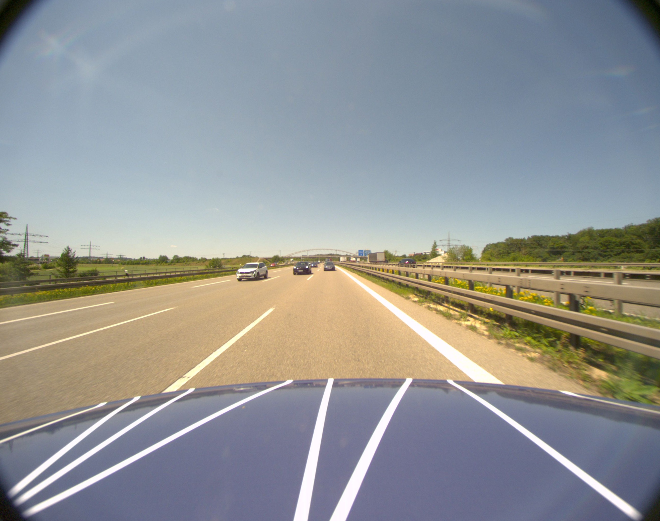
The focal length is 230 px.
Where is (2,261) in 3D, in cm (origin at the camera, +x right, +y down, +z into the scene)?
(-3089, -16, 2179)

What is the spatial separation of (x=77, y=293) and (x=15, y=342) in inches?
399

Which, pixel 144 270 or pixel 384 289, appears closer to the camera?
pixel 384 289

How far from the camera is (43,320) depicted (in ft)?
25.0

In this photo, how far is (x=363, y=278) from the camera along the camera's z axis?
19.7 metres

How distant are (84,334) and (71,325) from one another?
159 cm

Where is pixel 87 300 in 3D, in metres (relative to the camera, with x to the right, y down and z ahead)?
(-12.57, 1.94, 11.97)

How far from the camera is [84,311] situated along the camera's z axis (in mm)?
9044

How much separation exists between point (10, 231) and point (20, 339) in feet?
98.6

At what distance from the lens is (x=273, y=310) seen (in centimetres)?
803

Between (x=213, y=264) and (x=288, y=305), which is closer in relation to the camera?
(x=288, y=305)

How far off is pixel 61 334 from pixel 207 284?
13962 mm

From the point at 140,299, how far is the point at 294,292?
25.3ft

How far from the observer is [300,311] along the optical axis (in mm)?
7785

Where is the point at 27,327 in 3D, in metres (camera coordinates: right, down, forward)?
(-9.02, 1.91, 6.88)

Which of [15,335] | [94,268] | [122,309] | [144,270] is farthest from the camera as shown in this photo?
[144,270]

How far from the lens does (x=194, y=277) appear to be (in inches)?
964

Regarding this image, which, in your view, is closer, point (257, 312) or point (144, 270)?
point (257, 312)

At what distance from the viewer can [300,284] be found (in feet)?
54.8

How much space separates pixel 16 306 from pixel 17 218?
74.7 feet

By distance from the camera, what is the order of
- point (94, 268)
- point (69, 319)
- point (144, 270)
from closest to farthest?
1. point (69, 319)
2. point (94, 268)
3. point (144, 270)

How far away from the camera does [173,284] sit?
1989 centimetres

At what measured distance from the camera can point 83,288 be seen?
1324cm
